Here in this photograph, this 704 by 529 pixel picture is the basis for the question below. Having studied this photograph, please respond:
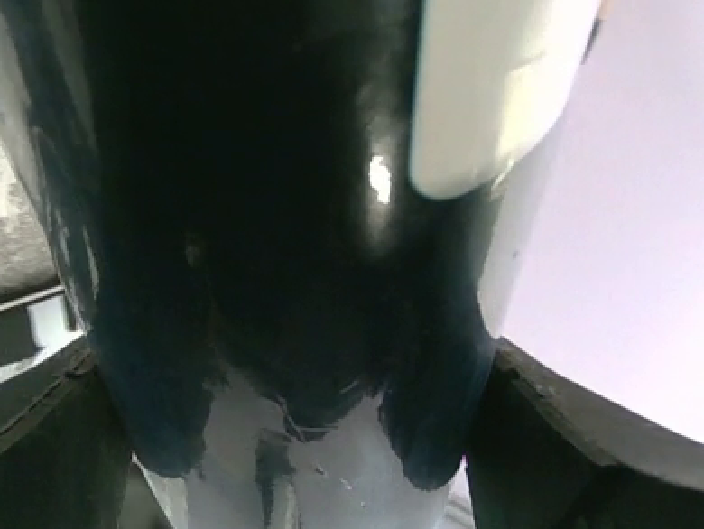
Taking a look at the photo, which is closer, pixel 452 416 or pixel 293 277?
pixel 293 277

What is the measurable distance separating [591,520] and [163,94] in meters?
0.06

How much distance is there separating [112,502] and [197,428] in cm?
3.8

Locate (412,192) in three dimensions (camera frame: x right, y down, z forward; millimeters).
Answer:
(6, -7, 72)

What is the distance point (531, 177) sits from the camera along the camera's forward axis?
0.272 ft

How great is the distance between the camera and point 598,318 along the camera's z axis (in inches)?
30.44

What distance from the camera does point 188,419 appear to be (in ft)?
0.31

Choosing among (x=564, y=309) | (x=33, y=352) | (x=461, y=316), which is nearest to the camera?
(x=461, y=316)

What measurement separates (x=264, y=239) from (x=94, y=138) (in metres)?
0.02

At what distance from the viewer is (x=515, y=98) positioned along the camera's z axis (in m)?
0.07

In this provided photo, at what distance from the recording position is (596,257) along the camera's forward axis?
0.73 meters

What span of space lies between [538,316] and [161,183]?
784 millimetres

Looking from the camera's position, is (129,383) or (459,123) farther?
(129,383)

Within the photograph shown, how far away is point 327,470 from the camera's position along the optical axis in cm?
10.0

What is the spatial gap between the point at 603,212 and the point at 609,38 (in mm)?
172

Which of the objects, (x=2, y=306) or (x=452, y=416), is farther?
(x=2, y=306)

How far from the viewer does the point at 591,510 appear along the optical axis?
0.08 meters

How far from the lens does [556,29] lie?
6.9cm

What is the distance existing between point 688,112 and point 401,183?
612 millimetres

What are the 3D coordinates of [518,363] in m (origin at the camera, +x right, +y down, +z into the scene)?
(0.026, 0.016, 0.114)

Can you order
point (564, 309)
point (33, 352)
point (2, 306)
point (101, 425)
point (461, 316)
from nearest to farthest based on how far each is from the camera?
point (461, 316), point (101, 425), point (2, 306), point (33, 352), point (564, 309)

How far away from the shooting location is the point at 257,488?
102 mm

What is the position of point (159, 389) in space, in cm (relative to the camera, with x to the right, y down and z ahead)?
(-2.5, 1.6, 9.2)
